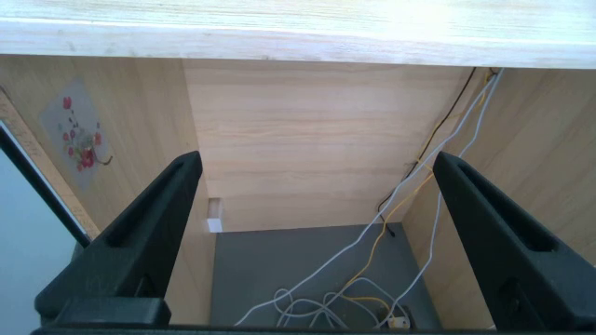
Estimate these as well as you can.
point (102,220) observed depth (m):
0.336
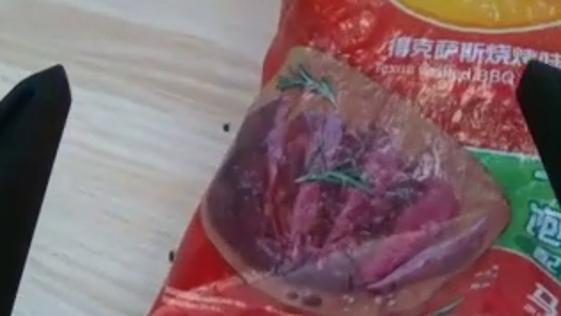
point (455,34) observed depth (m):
0.163
